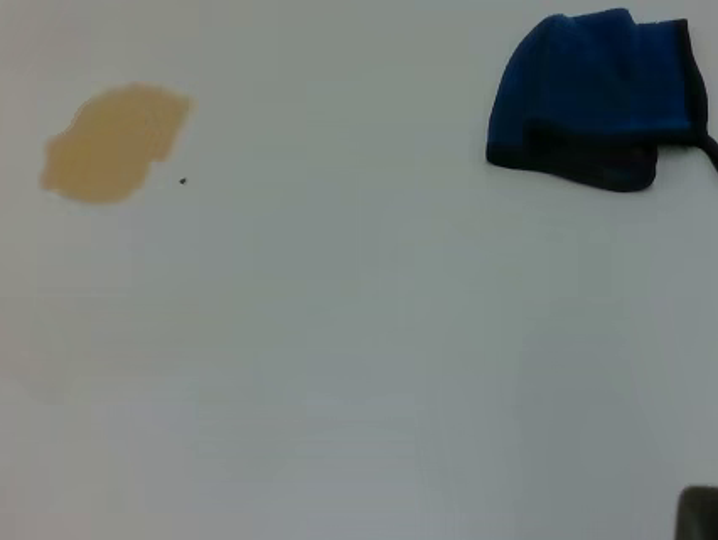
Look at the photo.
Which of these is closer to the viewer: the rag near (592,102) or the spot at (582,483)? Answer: The spot at (582,483)
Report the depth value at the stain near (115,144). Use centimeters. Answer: Around 63.1 cm
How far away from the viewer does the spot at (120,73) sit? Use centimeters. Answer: Around 66.2 cm
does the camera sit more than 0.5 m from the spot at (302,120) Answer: Yes
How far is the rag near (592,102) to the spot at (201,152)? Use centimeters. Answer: Around 23.5 cm
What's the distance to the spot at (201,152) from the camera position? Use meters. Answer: Around 0.623 m
